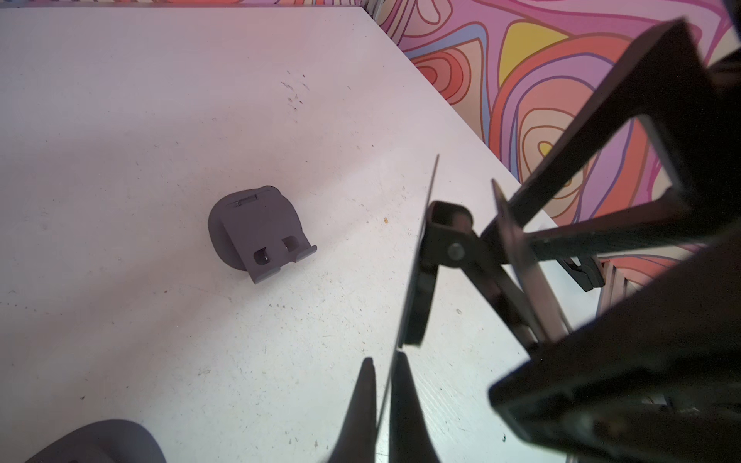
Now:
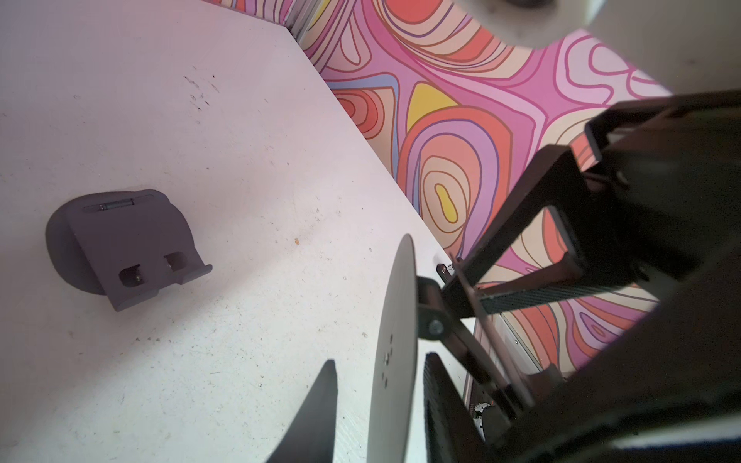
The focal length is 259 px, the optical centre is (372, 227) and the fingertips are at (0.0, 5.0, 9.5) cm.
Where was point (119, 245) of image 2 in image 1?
[252, 233]
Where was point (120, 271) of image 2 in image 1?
[254, 253]
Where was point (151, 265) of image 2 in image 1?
[273, 247]
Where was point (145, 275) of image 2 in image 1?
[270, 255]
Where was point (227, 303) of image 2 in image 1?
[331, 278]
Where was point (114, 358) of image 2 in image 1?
[257, 318]
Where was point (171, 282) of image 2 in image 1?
[288, 260]
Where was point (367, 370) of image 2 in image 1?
[462, 347]
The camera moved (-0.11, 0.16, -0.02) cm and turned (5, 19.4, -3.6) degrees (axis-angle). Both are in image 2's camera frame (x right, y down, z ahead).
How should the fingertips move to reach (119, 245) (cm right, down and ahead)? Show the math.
Same point in image 1: (252, 233)
Lens distortion: small
Without the rotation = (252, 233) rotated by (-5, -19.4, 3.6) degrees = (117, 248)
Shift in y = 248 - 245 = 3 px, too small to triangulate
Estimated depth: about 18.8 cm
Right of the camera = (x - centre x) * depth / focal length = (119 - 372) * 18.8 / 259 = -18.4 cm
Down from the camera = (y - centre y) * depth / focal length = (245 - 227) * 18.8 / 259 = 1.3 cm
From the fingertips = (right, down, depth) - fingertips = (-18.4, 1.3, 18.8) - (0.0, 5.0, 9.5) = (-18.4, -3.7, 9.3) cm
Would closing now pinch that exact spot? no
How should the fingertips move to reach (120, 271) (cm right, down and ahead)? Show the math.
Same point in image 1: (254, 253)
Lens distortion: small
Without the rotation = (254, 253) rotated by (-5, -19.4, 3.6) degrees = (117, 273)
Shift in x = 117 - 120 = -3 px, too small to triangulate
Estimated depth: about 18.2 cm
Right of the camera: about -17.7 cm
Down from the camera: about 2.9 cm
From the fingertips = (right, down, depth) - fingertips = (-17.7, 2.9, 18.2) - (0.0, 5.0, 9.5) = (-17.7, -2.1, 8.7) cm
Would closing now pinch that exact spot? no
